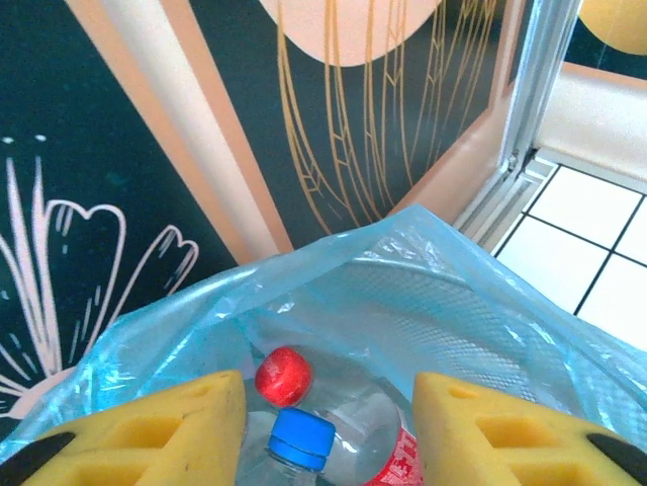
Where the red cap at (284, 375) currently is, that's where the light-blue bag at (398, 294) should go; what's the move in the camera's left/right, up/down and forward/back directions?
56 mm left, then 45 mm down, then 22 mm forward
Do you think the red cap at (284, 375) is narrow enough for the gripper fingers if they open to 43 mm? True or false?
true
